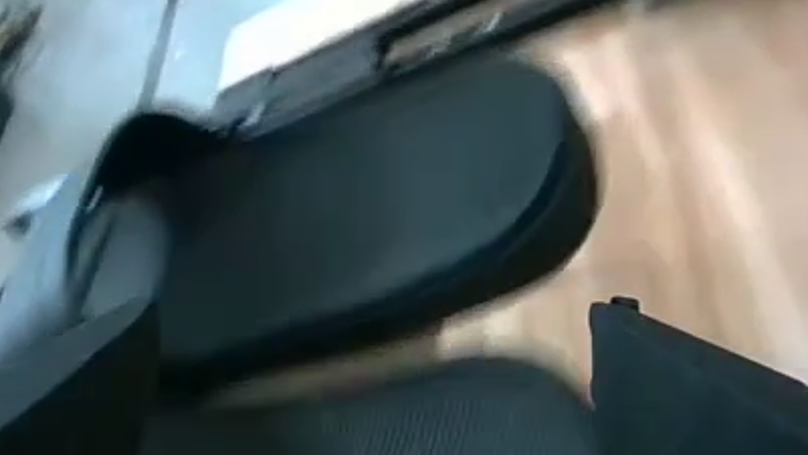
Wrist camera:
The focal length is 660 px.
**Determine if the end effector, advanced 0.1 m along its pointing direction, would still be short of the textured footbed seen at <350, 221>.
(A) No
(B) Yes**
(A)

**Sideways distance, fingertips to the textured footbed seen at <350, 221> in m?**
left by 0.003 m

